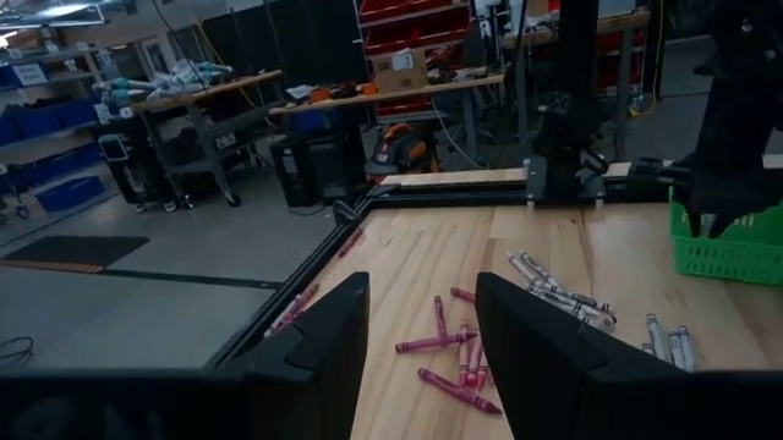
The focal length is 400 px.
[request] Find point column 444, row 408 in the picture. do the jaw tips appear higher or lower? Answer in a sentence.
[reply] The jaw tips are higher in the picture.
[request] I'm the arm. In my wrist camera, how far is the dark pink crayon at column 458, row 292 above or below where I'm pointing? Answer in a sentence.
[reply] The gripper's vertical error to the dark pink crayon at column 458, row 292, expressed in its own frame, is 8.0 inches down.
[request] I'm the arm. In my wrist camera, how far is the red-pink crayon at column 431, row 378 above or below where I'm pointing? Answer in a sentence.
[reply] The gripper's vertical error to the red-pink crayon at column 431, row 378, expressed in its own frame, is 8.9 inches down.
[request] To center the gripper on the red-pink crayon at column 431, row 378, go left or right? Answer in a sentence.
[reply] To grasp the red-pink crayon at column 431, row 378, the jaws have to slide right.
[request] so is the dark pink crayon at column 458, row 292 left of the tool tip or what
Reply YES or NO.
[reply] NO
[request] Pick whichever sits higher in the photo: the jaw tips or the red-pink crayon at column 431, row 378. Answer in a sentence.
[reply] The jaw tips are higher in the photo.
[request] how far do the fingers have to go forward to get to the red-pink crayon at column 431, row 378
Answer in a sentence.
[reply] The approach depth from the fingertips to the red-pink crayon at column 431, row 378 is about 8.8 inches.
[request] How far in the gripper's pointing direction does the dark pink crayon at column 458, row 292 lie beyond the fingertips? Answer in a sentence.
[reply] The remaining forward travel before the fingers are even with the dark pink crayon at column 458, row 292 is 13.9 inches.
